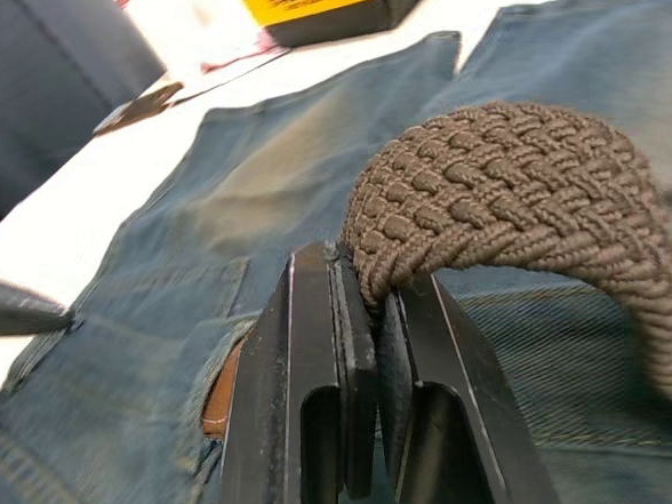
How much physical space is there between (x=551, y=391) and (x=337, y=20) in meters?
0.437

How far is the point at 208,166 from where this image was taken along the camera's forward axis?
41.5 centimetres

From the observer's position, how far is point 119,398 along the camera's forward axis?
0.763 ft

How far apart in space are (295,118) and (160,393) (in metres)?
0.252

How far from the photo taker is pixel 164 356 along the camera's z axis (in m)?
0.239

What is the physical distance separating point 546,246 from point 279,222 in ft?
0.740

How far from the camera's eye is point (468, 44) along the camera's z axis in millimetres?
316

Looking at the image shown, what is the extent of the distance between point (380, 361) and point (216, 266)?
0.728 feet

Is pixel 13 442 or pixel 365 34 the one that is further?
pixel 365 34

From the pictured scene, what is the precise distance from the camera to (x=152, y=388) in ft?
0.734

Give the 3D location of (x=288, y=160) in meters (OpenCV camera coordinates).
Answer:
(-0.035, -0.067, 0.331)

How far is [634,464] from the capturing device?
0.106m

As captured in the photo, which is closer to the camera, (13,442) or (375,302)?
(375,302)

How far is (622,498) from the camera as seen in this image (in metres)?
0.104

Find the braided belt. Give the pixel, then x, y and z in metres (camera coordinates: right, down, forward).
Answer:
(502,166), at (0.025, -0.013, 0.067)

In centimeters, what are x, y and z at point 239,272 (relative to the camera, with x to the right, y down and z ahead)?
(-5.6, 1.2, 26.3)

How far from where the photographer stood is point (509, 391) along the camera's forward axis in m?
0.063

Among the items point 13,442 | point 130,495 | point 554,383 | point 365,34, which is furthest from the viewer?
point 365,34
